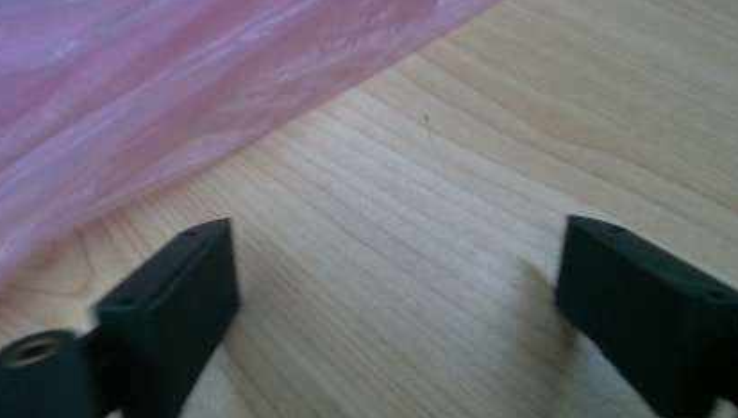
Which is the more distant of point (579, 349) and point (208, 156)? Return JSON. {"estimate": "point (208, 156)"}
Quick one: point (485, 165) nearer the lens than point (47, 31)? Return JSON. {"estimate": true}
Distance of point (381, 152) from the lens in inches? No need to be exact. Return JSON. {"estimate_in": 5}
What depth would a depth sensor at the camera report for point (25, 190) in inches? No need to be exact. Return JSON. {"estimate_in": 5}
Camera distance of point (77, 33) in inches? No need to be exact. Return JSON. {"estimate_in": 6}
